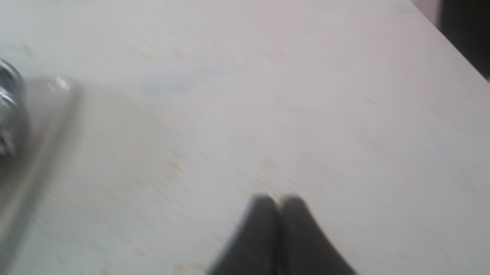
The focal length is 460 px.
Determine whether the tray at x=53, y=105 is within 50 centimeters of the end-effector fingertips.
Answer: Yes
